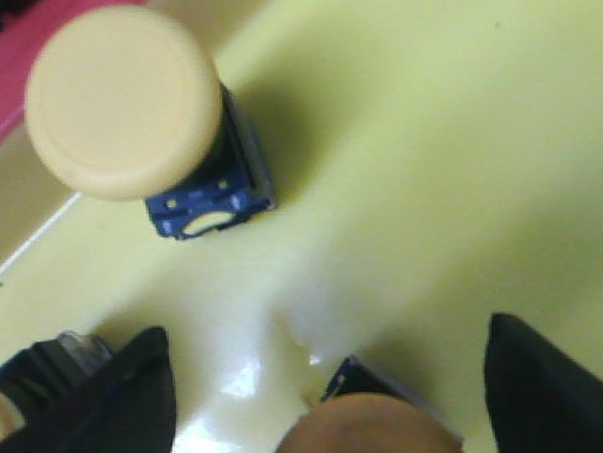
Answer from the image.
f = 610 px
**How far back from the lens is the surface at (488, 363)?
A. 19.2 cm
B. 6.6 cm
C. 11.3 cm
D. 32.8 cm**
C

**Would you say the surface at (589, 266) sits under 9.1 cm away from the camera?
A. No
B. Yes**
A

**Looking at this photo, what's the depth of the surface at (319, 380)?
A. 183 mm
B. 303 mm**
A

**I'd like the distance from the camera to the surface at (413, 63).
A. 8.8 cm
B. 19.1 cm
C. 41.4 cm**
B

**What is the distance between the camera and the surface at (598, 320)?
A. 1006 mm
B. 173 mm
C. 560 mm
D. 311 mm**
B

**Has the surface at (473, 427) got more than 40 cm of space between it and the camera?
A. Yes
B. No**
B

